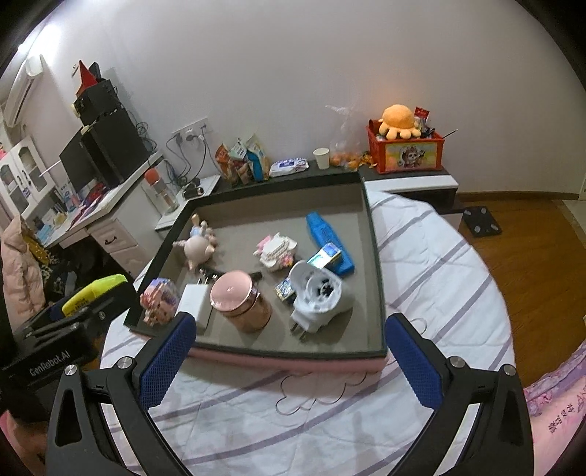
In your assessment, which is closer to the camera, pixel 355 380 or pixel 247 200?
pixel 355 380

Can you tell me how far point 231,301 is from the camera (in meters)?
0.20

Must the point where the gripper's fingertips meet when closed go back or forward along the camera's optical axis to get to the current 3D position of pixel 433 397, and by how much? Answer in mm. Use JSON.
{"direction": "back", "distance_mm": 73}

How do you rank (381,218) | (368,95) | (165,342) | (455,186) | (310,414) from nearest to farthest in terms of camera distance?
(165,342) → (310,414) → (381,218) → (455,186) → (368,95)

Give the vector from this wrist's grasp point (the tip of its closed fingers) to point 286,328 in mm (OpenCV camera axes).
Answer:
(-3, 43, 95)

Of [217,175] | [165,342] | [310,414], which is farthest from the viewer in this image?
[217,175]

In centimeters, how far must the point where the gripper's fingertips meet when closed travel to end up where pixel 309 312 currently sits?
6.7

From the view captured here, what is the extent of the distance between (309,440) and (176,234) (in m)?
0.33

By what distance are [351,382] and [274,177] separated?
1047 millimetres

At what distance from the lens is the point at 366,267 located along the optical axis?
245 mm

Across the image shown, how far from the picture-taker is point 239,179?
1.15 meters

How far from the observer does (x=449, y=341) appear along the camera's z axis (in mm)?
163

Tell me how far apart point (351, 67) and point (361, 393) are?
112.7 centimetres

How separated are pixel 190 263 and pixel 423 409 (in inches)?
13.02

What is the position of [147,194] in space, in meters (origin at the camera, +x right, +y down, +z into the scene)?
(-0.748, -0.302, 1.005)

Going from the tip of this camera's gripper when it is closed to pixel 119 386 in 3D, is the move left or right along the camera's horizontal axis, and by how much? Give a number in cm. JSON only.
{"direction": "left", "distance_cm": 5.7}

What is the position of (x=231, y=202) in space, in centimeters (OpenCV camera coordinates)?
(-9.2, -7.8, 34.9)

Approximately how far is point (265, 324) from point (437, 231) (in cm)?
24.2

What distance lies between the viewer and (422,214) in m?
0.28

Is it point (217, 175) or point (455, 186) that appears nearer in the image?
point (455, 186)

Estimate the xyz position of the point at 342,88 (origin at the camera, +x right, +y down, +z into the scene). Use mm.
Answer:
(248, -746, 820)

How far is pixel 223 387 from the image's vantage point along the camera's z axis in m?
0.20

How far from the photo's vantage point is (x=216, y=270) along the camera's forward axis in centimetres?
28.9

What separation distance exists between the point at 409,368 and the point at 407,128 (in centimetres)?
99.8

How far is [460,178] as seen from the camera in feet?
3.44

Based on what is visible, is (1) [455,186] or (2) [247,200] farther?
(1) [455,186]

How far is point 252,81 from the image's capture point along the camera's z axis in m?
0.83
